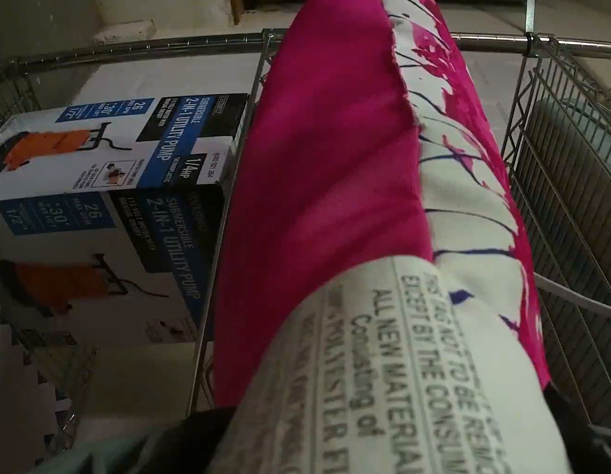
**Question:** 98 cm — is pixel (7, 272) closer than that to the camera? Write 1 for yes and 0 for no.
**Answer:** 1

**Question:** Could you check which is nearer to the camera, pixel (244, 26) or pixel (173, 369)?
**Answer:** Pixel (173, 369).

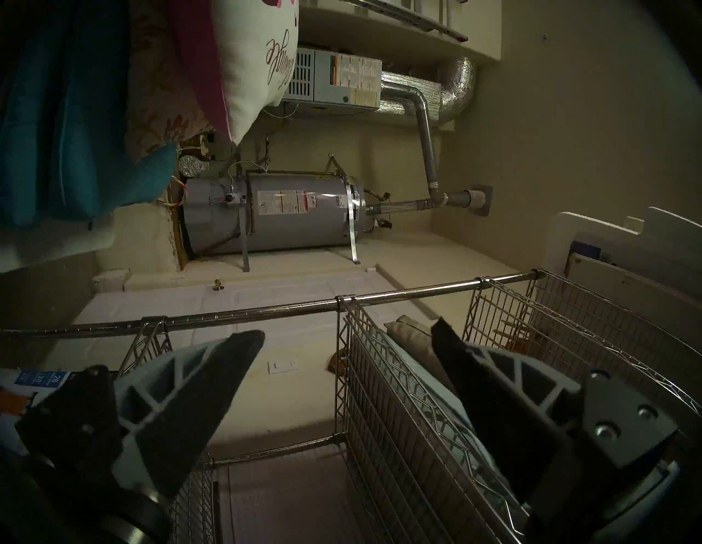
**Question:** 100 cm — is pixel (320, 141) closer than that to the camera? Write 1 for yes and 0 for no.
**Answer:** 0

**Question:** Could you check which is nearer to the camera, pixel (278, 266) or pixel (329, 389)?
**Answer:** Pixel (329, 389).

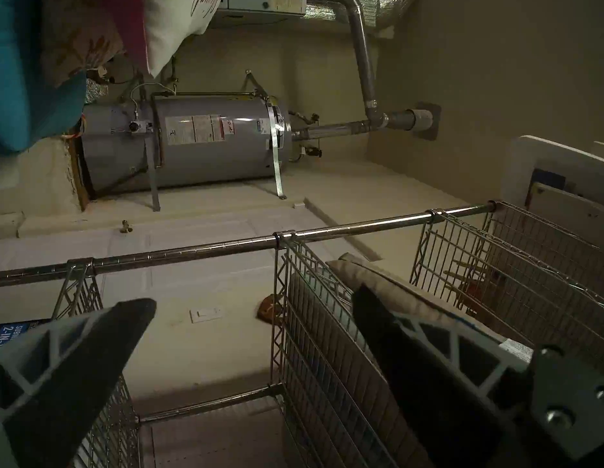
**Question:** 400 cm — is pixel (255, 146) closer than that to the camera? Write 1 for yes and 0 for no.
**Answer:** 1

**Question:** Could you check which is nearer to the camera, pixel (135, 226) or pixel (351, 356)?
**Answer:** Pixel (351, 356).

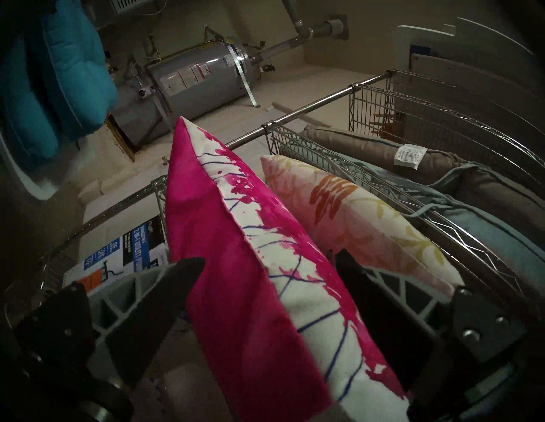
**Question:** 300 cm — is pixel (308, 34) closer than that to the camera? Write 1 for yes and 0 for no.
**Answer:** 1

**Question:** Could you check which is nearer to the camera, pixel (139, 124) or pixel (201, 137)?
**Answer:** Pixel (201, 137).

